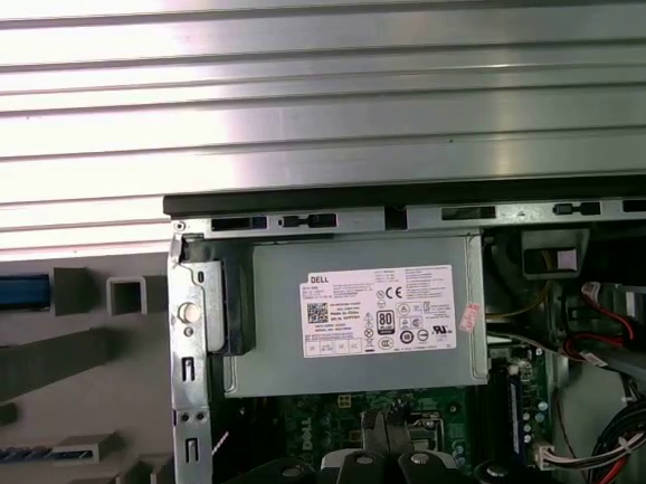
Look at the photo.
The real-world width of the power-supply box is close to 8 cm.
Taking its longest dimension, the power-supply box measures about 11 cm.
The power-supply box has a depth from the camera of 22 cm.
